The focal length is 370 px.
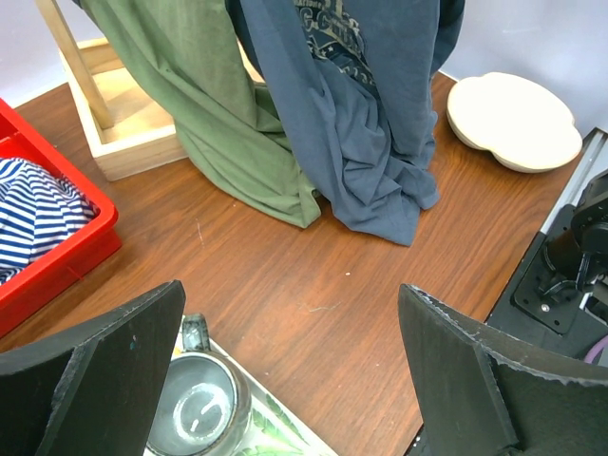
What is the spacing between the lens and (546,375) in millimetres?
62

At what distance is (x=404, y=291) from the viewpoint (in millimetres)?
141

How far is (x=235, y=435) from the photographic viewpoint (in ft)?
1.002

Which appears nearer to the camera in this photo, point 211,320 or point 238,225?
point 211,320

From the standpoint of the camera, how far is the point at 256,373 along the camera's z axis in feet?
1.294

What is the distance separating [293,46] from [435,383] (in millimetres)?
358

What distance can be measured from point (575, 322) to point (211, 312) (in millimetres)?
439

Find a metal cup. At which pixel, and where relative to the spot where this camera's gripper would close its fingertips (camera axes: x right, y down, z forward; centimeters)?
[195,409], offset (-9.5, 13.6, 18.0)

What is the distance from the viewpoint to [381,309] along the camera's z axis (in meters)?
0.443

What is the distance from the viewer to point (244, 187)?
0.489 metres

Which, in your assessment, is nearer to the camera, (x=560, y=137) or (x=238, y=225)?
(x=238, y=225)

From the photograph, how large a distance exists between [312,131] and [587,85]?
19.72 inches

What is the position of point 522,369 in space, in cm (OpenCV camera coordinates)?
(3.9, 2.5, 6.7)

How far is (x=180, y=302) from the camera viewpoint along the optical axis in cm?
14.6

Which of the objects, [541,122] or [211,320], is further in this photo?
[541,122]

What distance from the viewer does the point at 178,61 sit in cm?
44.6

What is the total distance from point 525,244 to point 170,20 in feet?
1.739

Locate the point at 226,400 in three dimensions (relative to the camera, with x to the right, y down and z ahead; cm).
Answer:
(-7.2, 14.5, 31.5)
